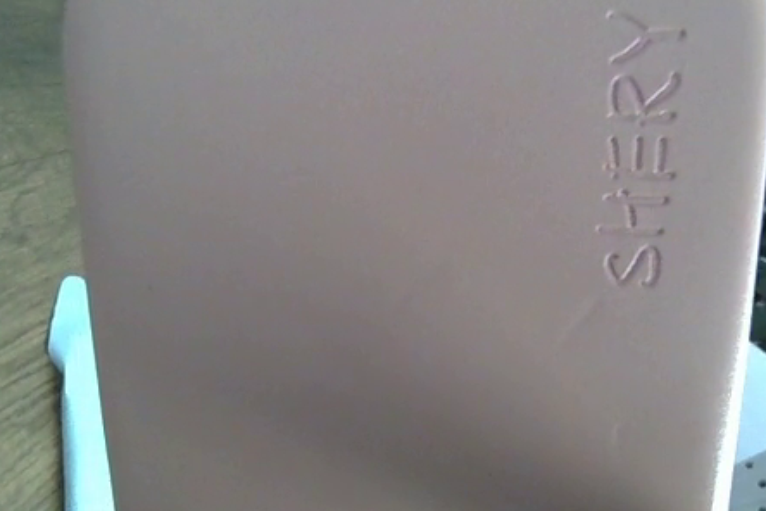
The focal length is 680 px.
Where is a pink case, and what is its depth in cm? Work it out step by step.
Pixel: (418, 183)
Opposite edges: (95, 338), (746, 338)
Size in pixels = 746 - 95 = 651 px
Real size ~ 6.6 cm
Distance = focal length * real size / size in pixels = 680 * 6.6 / 651 = 6.9 cm
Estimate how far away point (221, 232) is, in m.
0.065
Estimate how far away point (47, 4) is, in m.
0.416
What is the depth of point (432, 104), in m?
0.063
